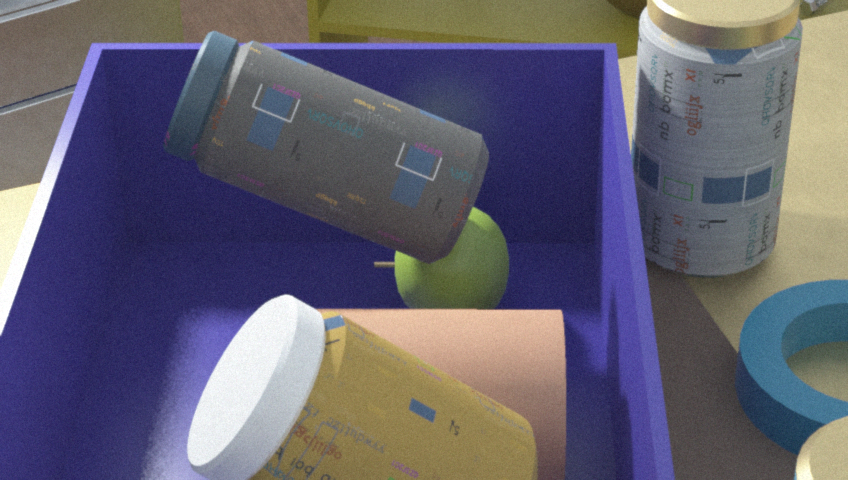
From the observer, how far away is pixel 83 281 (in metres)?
0.828

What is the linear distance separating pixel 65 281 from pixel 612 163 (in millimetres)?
255

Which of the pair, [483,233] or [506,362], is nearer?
[506,362]

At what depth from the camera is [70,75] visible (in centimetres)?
198.2

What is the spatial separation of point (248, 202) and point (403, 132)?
0.162 m

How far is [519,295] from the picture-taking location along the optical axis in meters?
0.892

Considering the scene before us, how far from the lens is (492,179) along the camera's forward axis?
0.906 meters

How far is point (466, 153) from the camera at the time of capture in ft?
2.580

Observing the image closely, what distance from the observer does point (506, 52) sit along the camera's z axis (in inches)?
33.98

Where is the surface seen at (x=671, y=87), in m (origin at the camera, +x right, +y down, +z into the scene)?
(0.120, -0.074, 0.846)

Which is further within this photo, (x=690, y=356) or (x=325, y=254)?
(x=325, y=254)

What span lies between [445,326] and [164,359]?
18.5 cm

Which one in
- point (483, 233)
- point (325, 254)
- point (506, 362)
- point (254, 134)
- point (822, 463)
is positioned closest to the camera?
point (822, 463)

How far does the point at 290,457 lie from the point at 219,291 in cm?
31.9

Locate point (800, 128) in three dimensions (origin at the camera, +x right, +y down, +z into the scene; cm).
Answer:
(22.0, -6.5, 102.6)

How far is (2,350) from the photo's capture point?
68.5 centimetres

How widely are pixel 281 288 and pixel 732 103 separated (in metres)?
0.246

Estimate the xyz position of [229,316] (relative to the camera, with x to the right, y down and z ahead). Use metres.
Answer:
(-0.098, 0.038, 0.881)

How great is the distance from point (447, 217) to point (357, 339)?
18.1 centimetres

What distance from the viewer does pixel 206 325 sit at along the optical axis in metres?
0.875

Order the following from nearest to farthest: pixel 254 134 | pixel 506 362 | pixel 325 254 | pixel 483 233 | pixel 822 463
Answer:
pixel 822 463 → pixel 506 362 → pixel 254 134 → pixel 483 233 → pixel 325 254

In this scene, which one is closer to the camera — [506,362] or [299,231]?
[506,362]

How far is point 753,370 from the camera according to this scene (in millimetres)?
808
